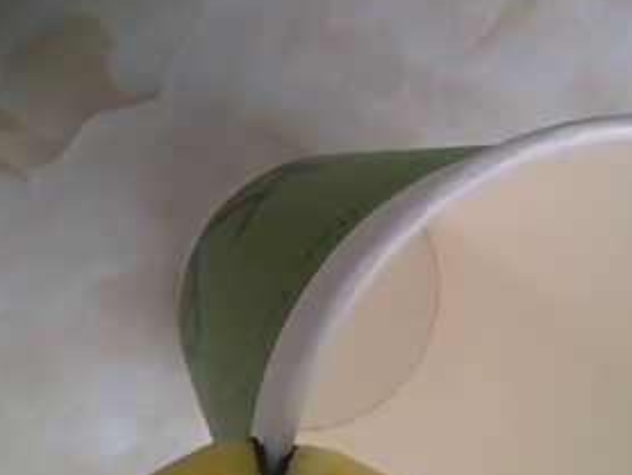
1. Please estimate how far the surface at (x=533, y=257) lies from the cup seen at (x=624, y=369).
26 millimeters
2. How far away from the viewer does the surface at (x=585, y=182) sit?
137 millimeters
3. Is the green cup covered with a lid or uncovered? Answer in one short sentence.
The cup is uncovered.
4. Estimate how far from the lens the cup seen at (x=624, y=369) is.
155 millimeters
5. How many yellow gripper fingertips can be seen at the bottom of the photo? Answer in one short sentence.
There are two yellow gripper fingertips.
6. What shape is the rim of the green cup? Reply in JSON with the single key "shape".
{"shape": "round"}
